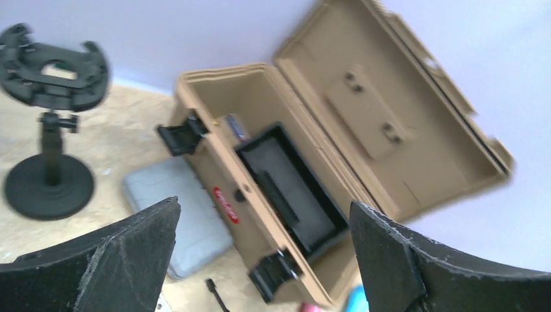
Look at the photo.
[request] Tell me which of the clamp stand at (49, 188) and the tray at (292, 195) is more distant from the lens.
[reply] the tray
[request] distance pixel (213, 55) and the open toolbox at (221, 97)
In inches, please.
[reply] 3.9 inches
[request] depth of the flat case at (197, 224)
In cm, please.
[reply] 48.7 centimetres
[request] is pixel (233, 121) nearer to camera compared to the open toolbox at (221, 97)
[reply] no
